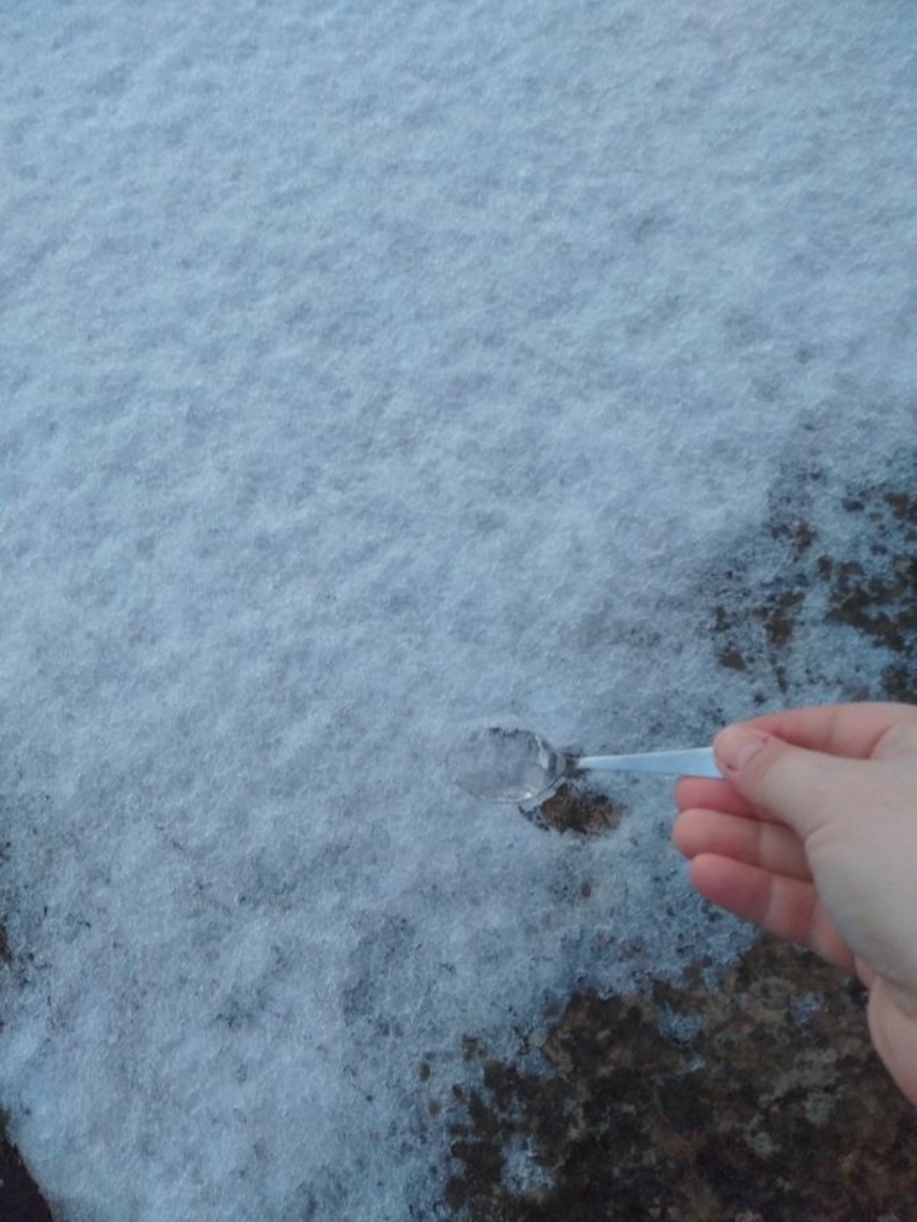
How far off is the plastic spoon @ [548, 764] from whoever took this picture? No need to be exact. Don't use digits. twenty-four inches
